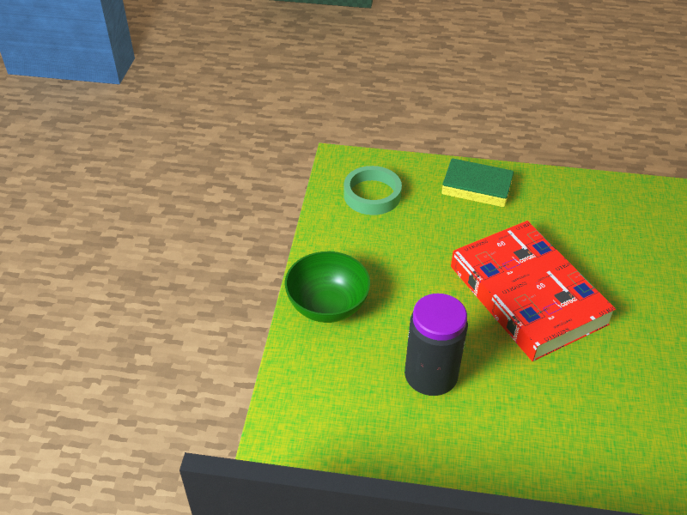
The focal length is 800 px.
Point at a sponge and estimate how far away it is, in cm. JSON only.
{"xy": [477, 182], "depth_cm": 133.7}
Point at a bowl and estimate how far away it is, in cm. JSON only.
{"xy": [327, 286], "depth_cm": 120.3}
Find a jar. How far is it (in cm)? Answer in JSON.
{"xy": [435, 344], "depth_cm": 99.0}
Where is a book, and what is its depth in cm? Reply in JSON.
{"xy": [531, 289], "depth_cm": 116.1}
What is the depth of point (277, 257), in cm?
237.2
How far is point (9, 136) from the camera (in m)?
2.758
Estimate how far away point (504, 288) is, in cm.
116.1
